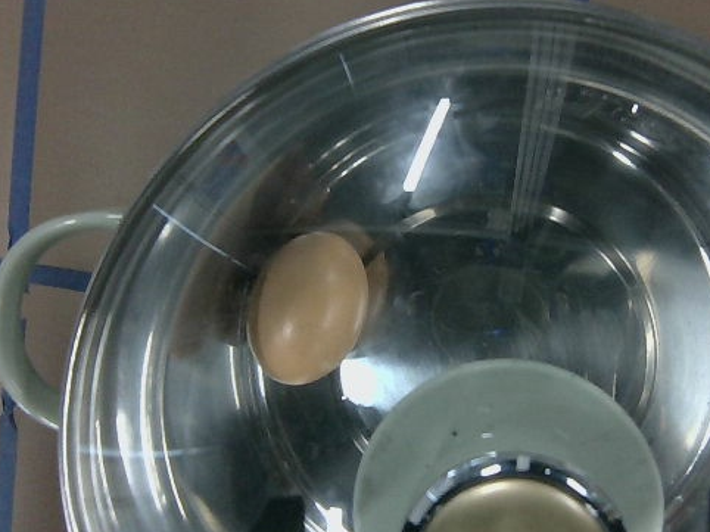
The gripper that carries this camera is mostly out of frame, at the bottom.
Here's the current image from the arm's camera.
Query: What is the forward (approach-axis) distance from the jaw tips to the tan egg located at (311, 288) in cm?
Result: 9.1
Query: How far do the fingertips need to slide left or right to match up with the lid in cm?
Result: 3.4 right
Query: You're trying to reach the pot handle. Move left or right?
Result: left
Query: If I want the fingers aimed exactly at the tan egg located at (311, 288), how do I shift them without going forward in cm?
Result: 6.2 left, 3.9 up
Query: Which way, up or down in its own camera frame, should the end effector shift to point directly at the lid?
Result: up
